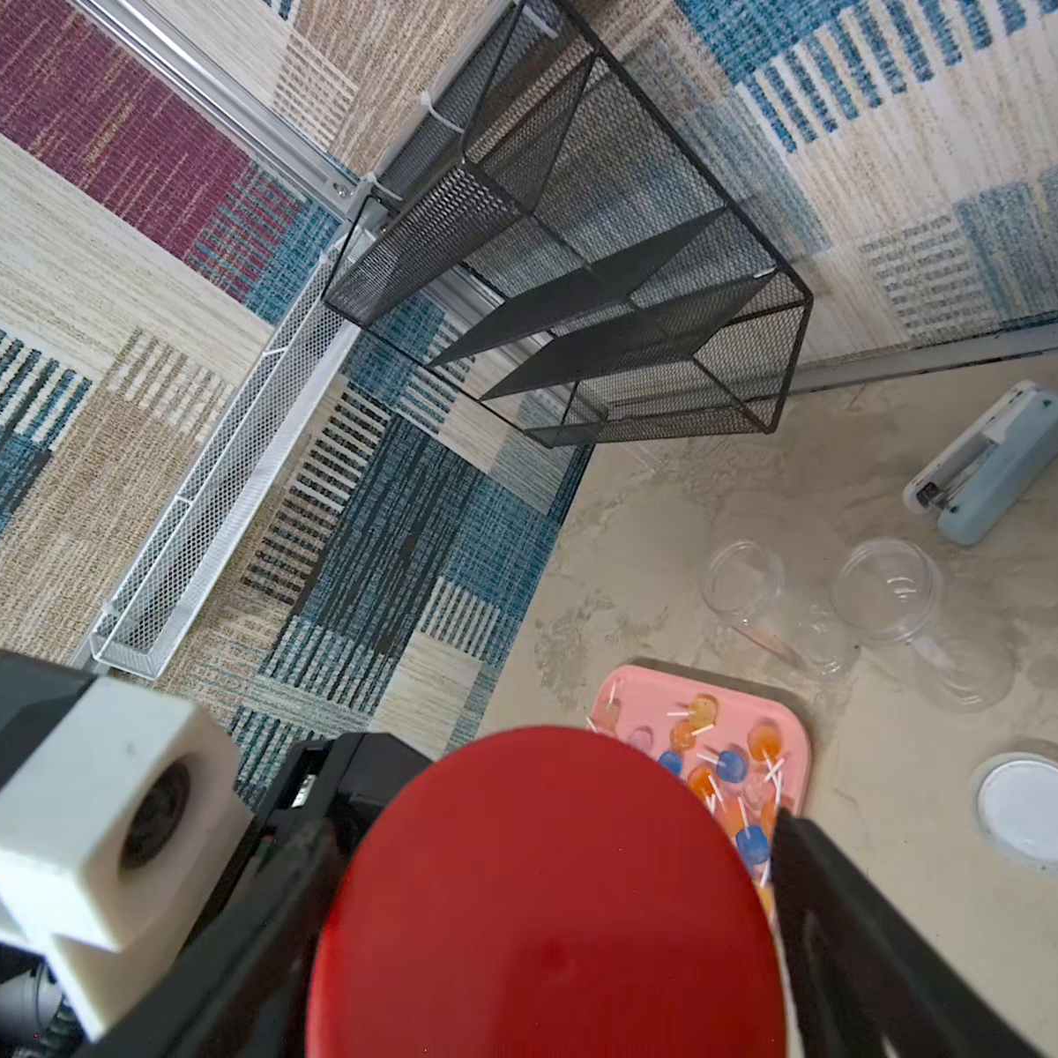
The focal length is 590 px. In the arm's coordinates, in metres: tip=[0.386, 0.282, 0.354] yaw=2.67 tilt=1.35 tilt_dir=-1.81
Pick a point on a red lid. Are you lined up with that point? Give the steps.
Red lid: at (548, 916)
Going straight down, the gripper lands: right of the image
Gap right in the image ≈ 0.005 m, after correcting for the viewing angle (in raw pixels, the point is left of the landing spot)
Gap up in the image ≈ -0.010 m
Image right, in the arm's axes = (cos(yaw), sin(yaw)) = (cos(2.67), sin(2.67)) = (-0.891, 0.454)
Image up, in the arm's axes = (-sin(yaw), cos(yaw)) = (-0.454, -0.891)
Move = gap right * image right + gap up * image up = 0.005 * (-0.891, 0.454) + (-0.010) * (-0.454, -0.891) = (0.000, 0.011) m
Goal = tip + move = (0.386, 0.282) + (0.000, 0.011) = (0.386, 0.293) m
Distance to move = sqrt(0.000^2 + 0.011^2) = 0.011 m
Lined up (within 0.02 m)? 0.011 < 0.02, so yes
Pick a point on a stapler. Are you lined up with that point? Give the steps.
Stapler: at (984, 472)
Going straight down, the gripper lands: right of the image
Gap right in the image ≈ 0.087 m, after correcting for the viewing angle (in raw pixels, the point is left of the landing spot)
Gap up in the image ≈ 0.267 m
Image right, in the arm's axes = (cos(yaw), sin(yaw)) = (cos(2.67), sin(2.67)) = (-0.891, 0.454)
Image up, in the arm's axes = (-sin(yaw), cos(yaw)) = (-0.454, -0.891)
Move = gap right * image right + gap up * image up = 0.087 * (-0.891, 0.454) + 0.267 * (-0.454, -0.891) = (-0.199, -0.198) m
Goal = tip + move = (0.386, 0.282) + (-0.199, -0.198) = (0.187, 0.084) m
Distance to move = sqrt((-0.199)^2 + (-0.198)^2) = 0.281 m
Lined up (within 0.02 m)? 0.281 >= 0.02, so no
